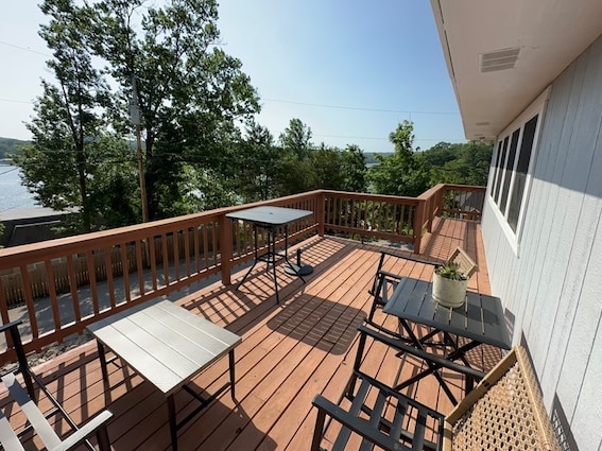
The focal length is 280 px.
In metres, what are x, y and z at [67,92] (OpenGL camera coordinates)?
(-10.79, 6.15, -12.39)

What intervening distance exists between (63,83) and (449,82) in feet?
53.5

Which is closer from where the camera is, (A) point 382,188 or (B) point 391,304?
(B) point 391,304

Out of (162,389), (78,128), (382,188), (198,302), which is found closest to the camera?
(162,389)

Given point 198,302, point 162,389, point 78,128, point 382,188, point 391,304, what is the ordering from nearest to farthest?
point 162,389 < point 391,304 < point 198,302 < point 78,128 < point 382,188

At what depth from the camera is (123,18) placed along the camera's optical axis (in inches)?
487

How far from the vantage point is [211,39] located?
14.0 metres

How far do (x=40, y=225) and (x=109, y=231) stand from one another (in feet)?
68.2

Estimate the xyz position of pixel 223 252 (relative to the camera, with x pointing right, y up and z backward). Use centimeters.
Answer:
(-98, -33, -351)

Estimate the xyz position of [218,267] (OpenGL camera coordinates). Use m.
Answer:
(-1.09, -0.55, -3.65)

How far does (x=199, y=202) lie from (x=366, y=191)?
42.0 ft

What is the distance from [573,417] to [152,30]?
57.7 ft

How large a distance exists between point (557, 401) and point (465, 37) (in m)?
1.91

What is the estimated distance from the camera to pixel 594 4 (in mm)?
1131

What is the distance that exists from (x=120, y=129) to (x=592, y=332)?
17.3 metres

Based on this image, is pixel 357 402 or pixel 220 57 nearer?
pixel 357 402

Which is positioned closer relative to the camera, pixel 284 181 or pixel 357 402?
pixel 357 402

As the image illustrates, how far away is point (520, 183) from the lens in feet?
10.5

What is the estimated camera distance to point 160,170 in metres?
14.7

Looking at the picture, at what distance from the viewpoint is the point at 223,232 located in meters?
3.47

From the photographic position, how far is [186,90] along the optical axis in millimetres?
13762

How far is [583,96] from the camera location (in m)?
1.56

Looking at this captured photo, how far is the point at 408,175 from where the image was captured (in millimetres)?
17993
